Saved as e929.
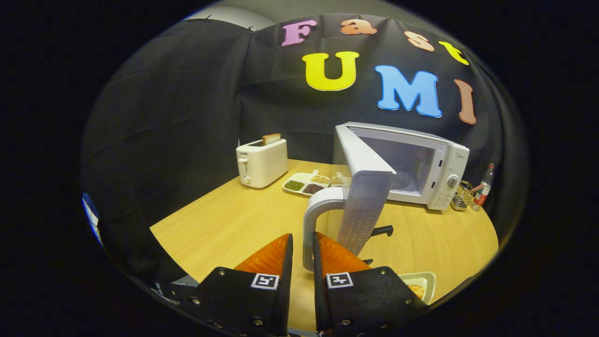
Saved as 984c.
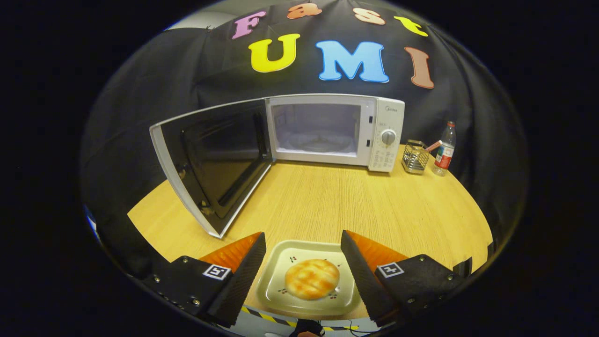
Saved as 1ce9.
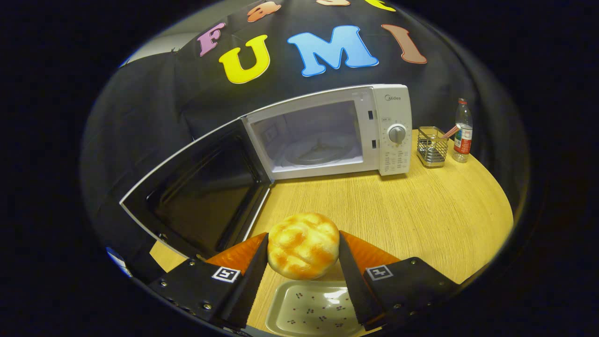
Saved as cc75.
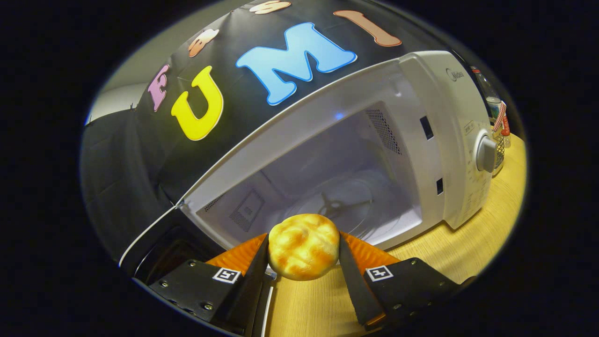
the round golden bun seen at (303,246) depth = 108 millimetres
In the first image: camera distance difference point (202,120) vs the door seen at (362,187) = 539 millimetres
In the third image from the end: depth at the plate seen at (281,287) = 169 millimetres
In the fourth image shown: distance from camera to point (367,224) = 201 millimetres
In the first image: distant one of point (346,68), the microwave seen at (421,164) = Point (346,68)
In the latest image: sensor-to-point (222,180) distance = 130 millimetres
